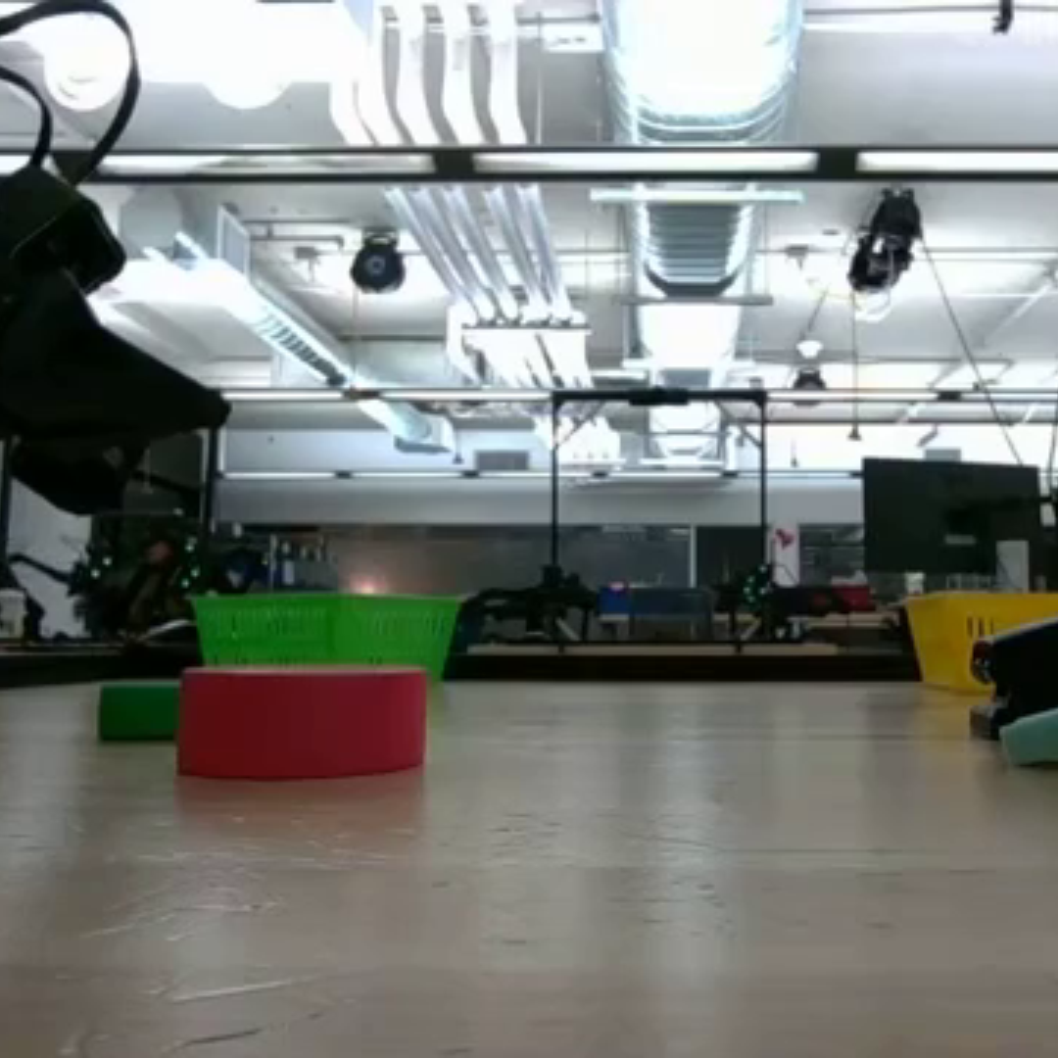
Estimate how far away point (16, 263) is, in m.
0.40
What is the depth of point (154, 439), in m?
0.40
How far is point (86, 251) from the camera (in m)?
0.43
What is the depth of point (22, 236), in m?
0.40
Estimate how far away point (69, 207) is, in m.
0.41
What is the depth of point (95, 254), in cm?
43.5
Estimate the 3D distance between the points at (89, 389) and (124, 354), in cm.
2.0
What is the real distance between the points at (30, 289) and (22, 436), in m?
0.08
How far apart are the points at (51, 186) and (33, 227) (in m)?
0.02
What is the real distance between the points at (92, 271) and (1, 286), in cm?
7.2
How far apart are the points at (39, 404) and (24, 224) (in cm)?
8.6
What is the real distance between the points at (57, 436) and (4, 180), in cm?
11.3
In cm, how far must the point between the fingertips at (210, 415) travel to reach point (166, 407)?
1.7
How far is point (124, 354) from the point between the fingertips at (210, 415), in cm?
3.9
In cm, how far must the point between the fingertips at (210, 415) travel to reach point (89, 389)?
4.4
